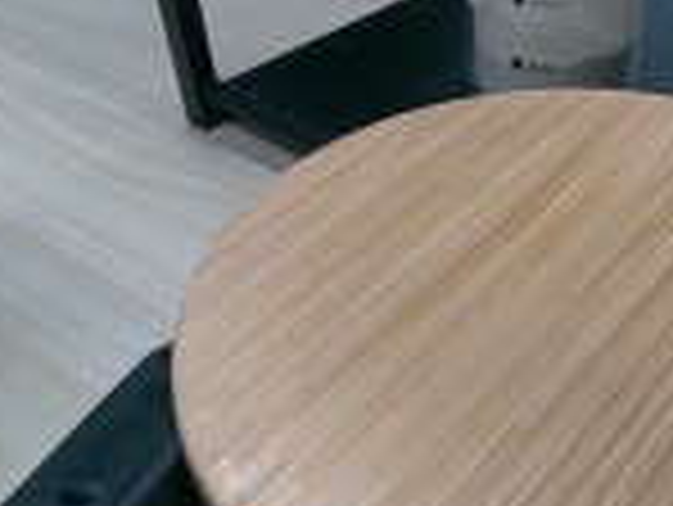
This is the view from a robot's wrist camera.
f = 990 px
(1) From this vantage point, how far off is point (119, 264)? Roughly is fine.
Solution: Depth: 12 inches.
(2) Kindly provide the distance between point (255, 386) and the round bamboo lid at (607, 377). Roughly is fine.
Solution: About 1 inch apart.
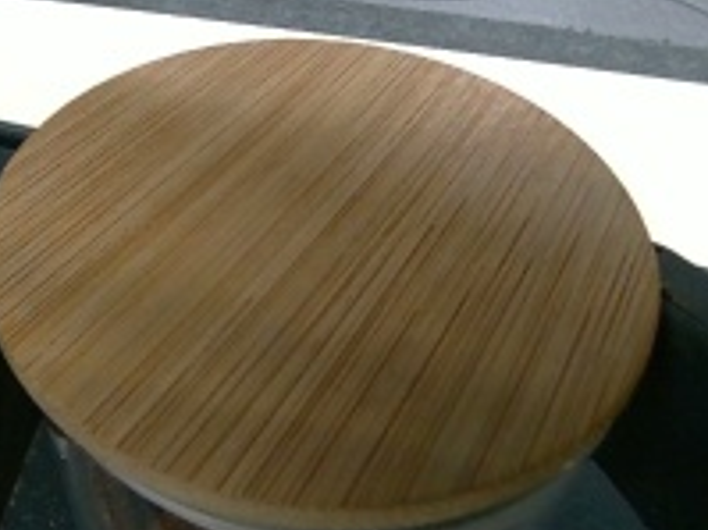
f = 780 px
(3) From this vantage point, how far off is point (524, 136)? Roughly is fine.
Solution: Depth: 3 inches.
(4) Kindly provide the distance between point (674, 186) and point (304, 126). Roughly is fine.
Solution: About 9 inches apart.
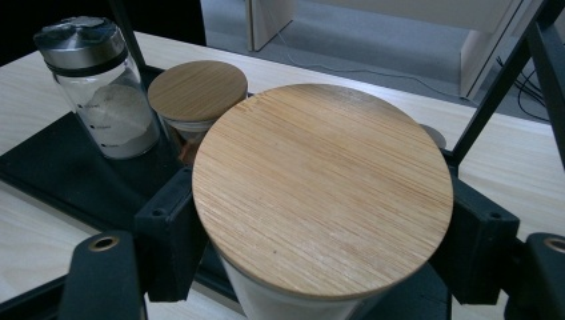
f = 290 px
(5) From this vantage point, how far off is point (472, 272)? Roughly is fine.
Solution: Depth: 3 inches.
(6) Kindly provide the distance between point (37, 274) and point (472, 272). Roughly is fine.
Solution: About 10 inches apart.
